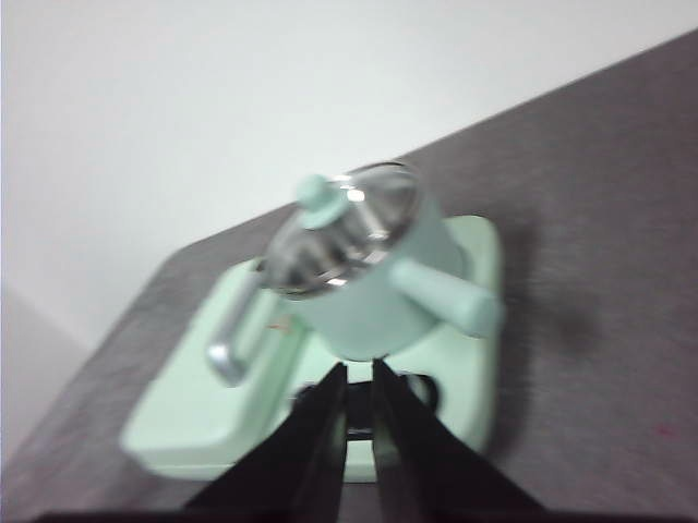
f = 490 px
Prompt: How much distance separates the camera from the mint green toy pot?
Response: 34.7 centimetres.

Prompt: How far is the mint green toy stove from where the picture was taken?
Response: 42.6 centimetres.

